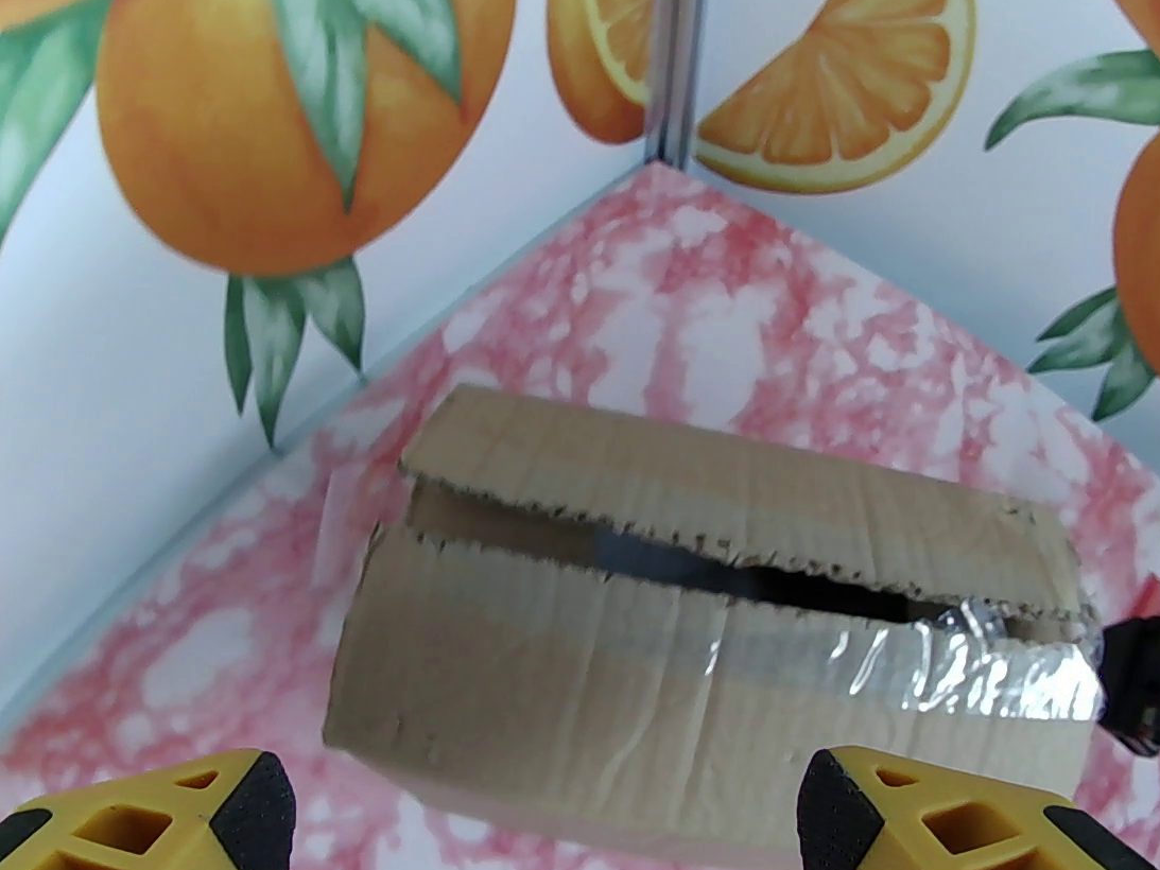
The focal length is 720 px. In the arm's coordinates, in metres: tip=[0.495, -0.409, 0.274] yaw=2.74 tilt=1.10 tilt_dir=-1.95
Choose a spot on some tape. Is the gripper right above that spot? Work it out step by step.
Tape: pixel (942, 678)
Where the gripper would land: (541, 852)
Error right in the picture ≈ 0.116 m
Error up in the picture ≈ 0.024 m
Picture right, in the arm's axes = (cos(yaw), sin(yaw)) = (cos(2.74), sin(2.74)) = (-0.920, 0.391)
Picture up, in the arm's axes = (-sin(yaw), cos(yaw)) = (-0.391, -0.920)
Move = error right · picture right + error up · picture up = 0.116 · (-0.920, 0.391) + 0.024 · (-0.391, -0.920) = (-0.116, 0.023) m
Target = tip + move = (0.495, -0.409) + (-0.116, 0.023) = (0.379, -0.386) m
Length of the move = √((-0.116)² + 0.023²) = 0.118 m
Lined up (within 0.02 m)? 0.118 ≥ 0.02, so no
